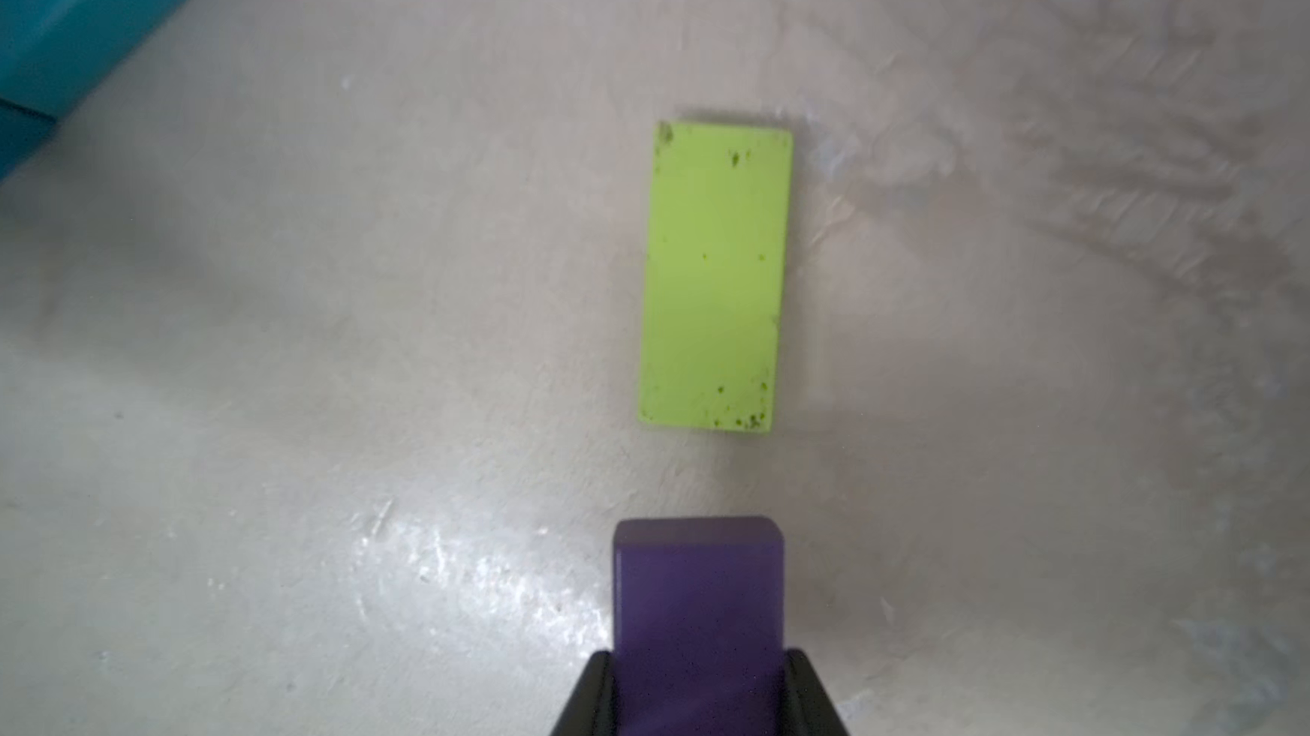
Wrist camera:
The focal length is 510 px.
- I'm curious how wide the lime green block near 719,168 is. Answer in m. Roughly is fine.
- Looks like 0.03 m.
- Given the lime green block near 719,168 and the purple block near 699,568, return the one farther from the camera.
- The lime green block.
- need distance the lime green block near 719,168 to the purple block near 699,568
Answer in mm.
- Close to 75 mm.
